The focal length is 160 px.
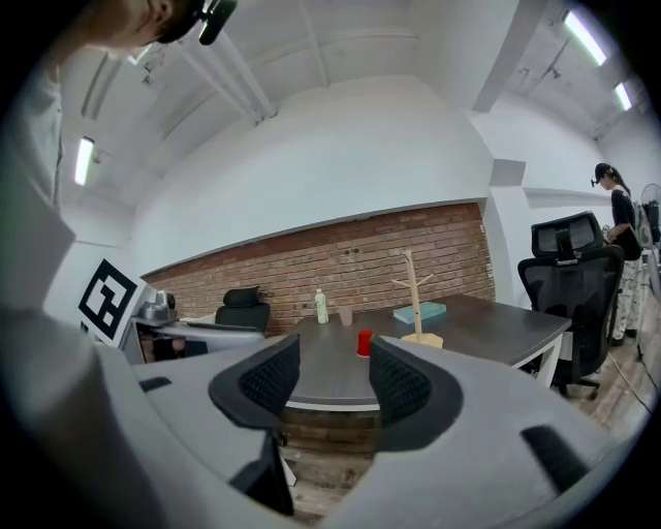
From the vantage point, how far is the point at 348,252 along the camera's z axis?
114.4 cm

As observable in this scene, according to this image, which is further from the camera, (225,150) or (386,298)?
(225,150)

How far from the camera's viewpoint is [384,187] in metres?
0.993

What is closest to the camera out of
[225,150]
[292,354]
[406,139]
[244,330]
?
[292,354]

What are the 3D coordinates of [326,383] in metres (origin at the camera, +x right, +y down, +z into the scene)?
(-0.015, 0.343, 0.362)

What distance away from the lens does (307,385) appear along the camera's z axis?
0.360 meters

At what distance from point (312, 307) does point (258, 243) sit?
28.83 inches

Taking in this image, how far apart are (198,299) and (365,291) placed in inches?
71.36

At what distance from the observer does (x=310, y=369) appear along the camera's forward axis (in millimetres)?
444

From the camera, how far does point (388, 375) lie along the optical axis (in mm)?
69

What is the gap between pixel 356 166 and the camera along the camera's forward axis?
3.422 ft

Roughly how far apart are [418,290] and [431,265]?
8.17 inches

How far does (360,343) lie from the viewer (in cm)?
50.2

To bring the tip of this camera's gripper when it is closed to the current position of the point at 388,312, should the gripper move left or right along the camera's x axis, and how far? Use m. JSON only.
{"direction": "right", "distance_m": 0.370}

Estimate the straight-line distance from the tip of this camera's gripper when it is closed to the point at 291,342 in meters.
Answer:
0.024

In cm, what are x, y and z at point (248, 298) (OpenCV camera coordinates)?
(-64.3, 29.8, 109.5)

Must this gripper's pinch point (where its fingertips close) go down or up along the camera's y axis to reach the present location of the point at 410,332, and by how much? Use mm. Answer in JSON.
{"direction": "down", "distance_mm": 257}

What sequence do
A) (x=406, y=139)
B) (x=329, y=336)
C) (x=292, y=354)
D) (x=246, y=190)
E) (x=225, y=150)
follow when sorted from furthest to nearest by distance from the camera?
(x=225, y=150), (x=246, y=190), (x=406, y=139), (x=329, y=336), (x=292, y=354)

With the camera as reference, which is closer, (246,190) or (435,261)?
(435,261)

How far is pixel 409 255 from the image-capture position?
0.500 metres

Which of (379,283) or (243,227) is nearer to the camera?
(379,283)

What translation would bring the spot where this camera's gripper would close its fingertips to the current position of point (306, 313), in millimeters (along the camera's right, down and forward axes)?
(-195, 370, 1060)

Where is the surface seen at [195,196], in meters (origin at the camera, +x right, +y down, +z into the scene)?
(-1.590, -0.728, 1.401)

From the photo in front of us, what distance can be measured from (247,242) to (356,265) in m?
0.937

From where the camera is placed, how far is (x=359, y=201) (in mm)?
1021

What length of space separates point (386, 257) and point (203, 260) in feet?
6.106

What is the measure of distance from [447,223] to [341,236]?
825 millimetres
